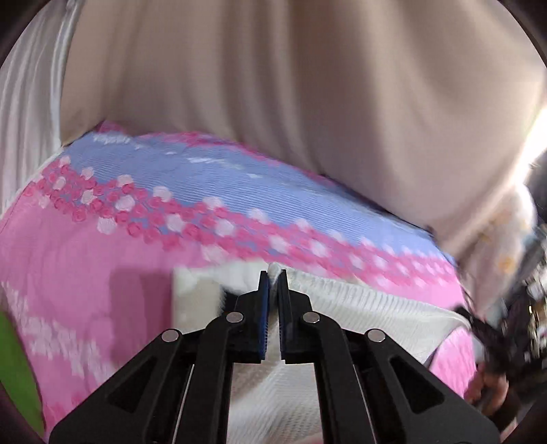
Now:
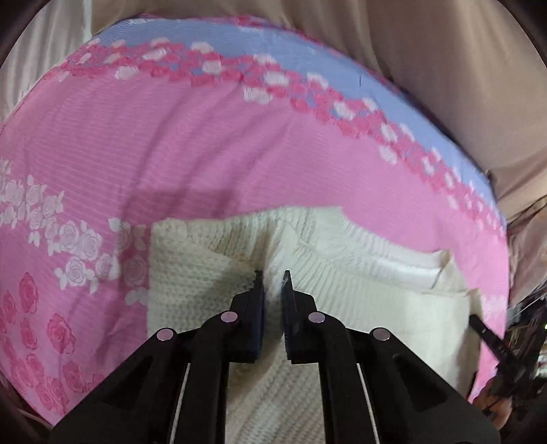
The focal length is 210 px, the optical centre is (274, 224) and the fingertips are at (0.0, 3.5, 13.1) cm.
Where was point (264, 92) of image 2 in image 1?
[217, 247]
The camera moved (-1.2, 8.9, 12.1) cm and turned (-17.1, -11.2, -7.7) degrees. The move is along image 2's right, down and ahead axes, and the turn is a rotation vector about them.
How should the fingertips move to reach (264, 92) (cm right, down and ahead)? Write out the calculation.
Same point in image 1: (217, 247)
Lens distortion: too large to triangulate
Depth ≈ 21.9 cm
Right of the camera ≈ -1.2 cm
Down from the camera ≈ -16.1 cm
Offset = (right, down, depth) - fingertips = (-1.2, -16.1, 21.9) - (0.0, 3.5, 13.1) = (-1.2, -19.6, 8.8) cm
Between the fingers? no
